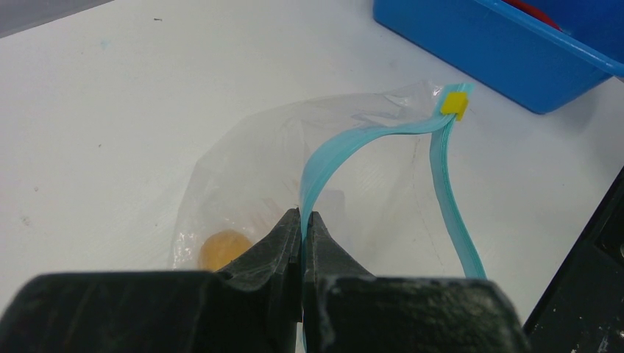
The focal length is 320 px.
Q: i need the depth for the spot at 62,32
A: 0.438 m from the camera.
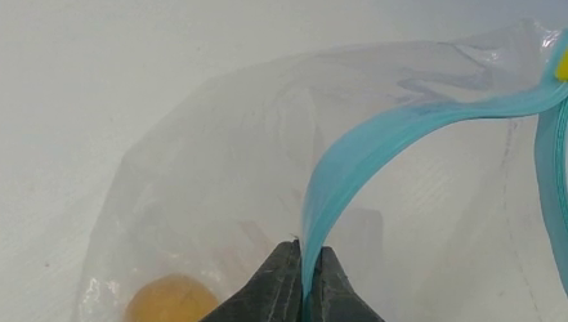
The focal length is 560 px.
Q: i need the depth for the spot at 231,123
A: 0.401 m from the camera.
